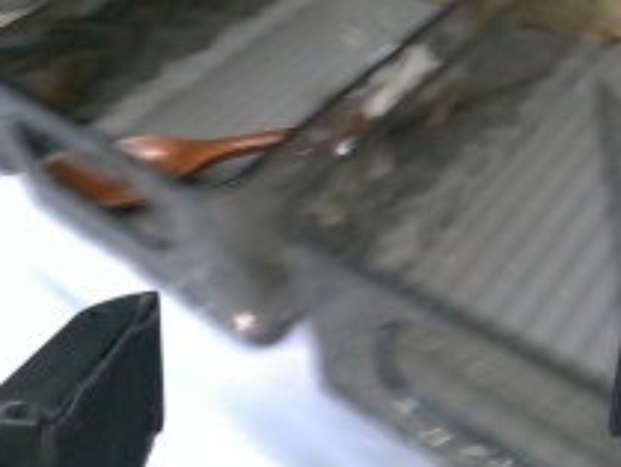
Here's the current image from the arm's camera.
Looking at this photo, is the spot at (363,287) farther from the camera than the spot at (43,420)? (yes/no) Yes
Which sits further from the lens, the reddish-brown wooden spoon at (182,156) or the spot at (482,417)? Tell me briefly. Farther: the reddish-brown wooden spoon at (182,156)
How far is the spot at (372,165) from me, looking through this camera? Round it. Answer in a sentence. Its depth is about 22 cm.
